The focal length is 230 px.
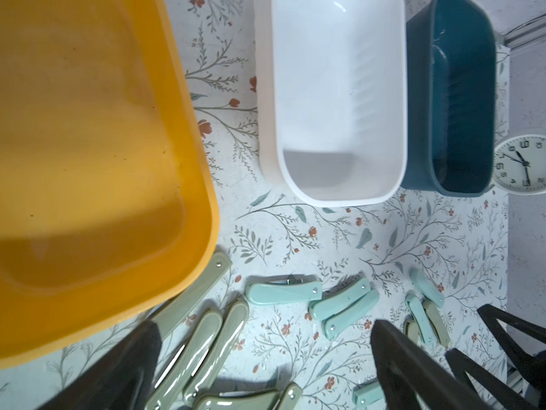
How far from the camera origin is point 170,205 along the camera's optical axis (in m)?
0.207

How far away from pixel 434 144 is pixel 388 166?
18.2 cm

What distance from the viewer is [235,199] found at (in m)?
0.234

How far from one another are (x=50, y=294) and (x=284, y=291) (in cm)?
19.7

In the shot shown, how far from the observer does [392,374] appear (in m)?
0.083

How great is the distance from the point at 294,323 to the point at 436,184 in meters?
0.234

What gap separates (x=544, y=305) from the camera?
1.689ft

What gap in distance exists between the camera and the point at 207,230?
0.544 ft

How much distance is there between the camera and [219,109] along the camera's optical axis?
224 mm

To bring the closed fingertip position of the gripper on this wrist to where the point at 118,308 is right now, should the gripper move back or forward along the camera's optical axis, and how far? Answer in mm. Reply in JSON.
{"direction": "forward", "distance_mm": 50}

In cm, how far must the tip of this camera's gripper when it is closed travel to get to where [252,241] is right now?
15.0

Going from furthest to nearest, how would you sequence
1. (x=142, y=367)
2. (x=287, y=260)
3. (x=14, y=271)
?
(x=287, y=260)
(x=14, y=271)
(x=142, y=367)

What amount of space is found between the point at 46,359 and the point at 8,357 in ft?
0.254

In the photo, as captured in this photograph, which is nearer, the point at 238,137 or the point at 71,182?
the point at 71,182

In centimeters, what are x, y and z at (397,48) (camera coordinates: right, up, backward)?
(13.9, 16.4, -25.6)

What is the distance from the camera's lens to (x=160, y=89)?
187 millimetres

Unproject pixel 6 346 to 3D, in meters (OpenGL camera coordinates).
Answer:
(-0.145, -0.073, -0.123)

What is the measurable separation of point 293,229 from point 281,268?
0.043m

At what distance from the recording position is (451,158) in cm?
39.4

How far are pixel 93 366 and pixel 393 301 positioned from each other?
366mm

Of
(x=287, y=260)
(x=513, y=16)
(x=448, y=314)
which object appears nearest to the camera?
(x=287, y=260)

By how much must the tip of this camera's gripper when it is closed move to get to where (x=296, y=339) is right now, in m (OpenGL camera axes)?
(0.027, -0.098, -0.175)

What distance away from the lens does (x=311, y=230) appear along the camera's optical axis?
27.4 centimetres

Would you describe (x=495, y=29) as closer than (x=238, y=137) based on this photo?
No

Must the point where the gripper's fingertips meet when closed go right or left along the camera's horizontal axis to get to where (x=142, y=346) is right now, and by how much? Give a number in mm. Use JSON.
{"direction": "left", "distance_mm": 46}

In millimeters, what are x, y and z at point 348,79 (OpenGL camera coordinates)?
(94, 146, -284)

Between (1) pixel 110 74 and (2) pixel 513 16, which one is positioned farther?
(2) pixel 513 16
